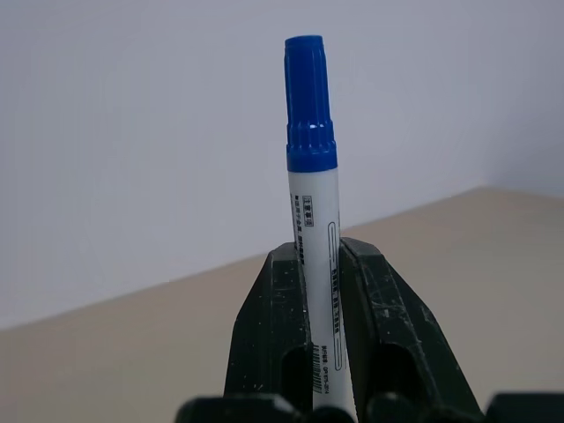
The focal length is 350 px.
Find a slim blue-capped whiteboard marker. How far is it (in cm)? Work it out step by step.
Pixel: (312, 147)
Opposite edges: (293, 223), (338, 220)
Size in the image = √((338 - 293)² + (223 - 220)²) = 45 px
Actual size ≈ 1.2 cm
Distance = focal length × actual size / size in the image = 350 × 1.2 / 45 = 9.3 cm
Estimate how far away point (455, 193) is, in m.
0.848
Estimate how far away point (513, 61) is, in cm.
81.2
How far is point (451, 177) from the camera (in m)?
0.832
